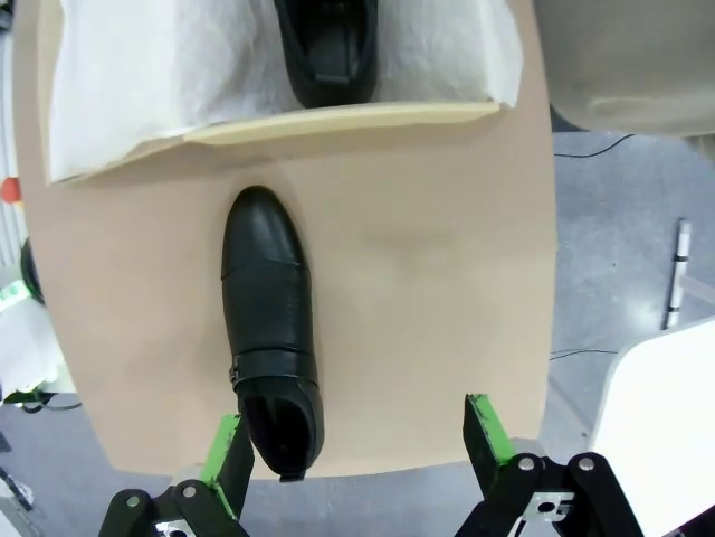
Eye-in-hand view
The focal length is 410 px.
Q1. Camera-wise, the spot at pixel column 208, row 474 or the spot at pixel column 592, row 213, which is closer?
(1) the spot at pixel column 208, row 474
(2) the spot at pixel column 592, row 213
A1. (1) the spot at pixel column 208, row 474

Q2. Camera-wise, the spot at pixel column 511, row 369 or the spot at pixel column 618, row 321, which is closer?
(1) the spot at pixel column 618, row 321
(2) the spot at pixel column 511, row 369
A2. (2) the spot at pixel column 511, row 369

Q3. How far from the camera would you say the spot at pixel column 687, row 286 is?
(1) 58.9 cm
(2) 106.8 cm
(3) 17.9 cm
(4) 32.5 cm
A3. (2) 106.8 cm

